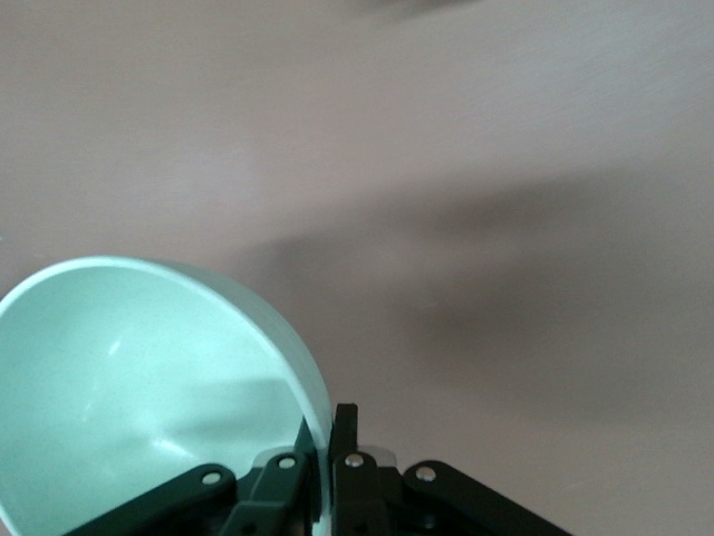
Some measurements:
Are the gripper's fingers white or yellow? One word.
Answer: Black
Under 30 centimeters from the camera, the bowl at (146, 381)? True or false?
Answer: True
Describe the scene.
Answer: A black gripper holds the rim of a pale mint-green bowl at the lower left. Behind it is a plain greyish-beige surface with soft, blurry shadows across it.
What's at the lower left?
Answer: A pale mint-green bowl
